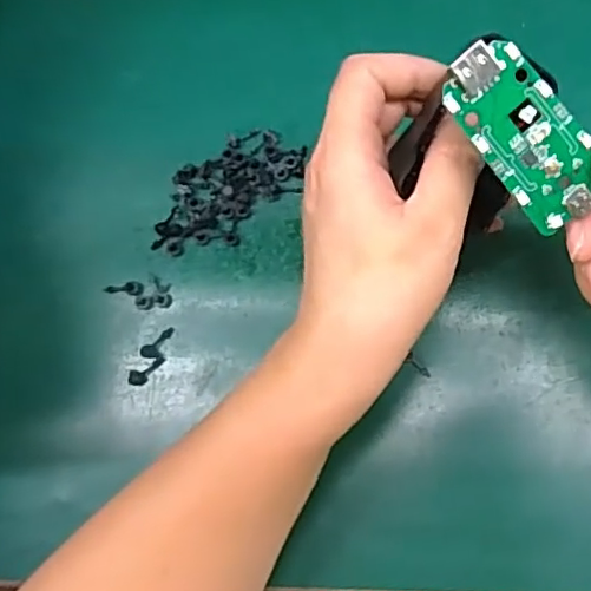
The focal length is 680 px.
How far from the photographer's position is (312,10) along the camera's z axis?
1.209ft

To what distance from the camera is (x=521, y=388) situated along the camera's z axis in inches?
12.03

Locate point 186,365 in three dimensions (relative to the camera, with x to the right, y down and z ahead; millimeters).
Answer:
(-46, 31, 345)

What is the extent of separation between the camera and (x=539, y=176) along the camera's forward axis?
0.679 feet

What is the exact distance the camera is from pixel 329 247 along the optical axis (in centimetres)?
23.3

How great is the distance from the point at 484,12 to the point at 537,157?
0.590ft

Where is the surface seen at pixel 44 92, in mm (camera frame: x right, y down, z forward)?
(-121, -105, 384)

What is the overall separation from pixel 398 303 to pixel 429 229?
0.089 ft

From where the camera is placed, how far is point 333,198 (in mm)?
232

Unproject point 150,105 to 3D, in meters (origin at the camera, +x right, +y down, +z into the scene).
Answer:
(-0.069, -0.098, 0.371)

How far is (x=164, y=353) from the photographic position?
34.8 centimetres

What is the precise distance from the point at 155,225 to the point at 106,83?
0.082m

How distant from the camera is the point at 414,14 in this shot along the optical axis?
1.171 ft

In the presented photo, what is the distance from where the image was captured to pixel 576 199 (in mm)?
206

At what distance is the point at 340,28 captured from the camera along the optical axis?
0.364m

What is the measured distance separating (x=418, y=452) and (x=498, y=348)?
6.0 cm

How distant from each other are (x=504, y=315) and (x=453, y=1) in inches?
6.87
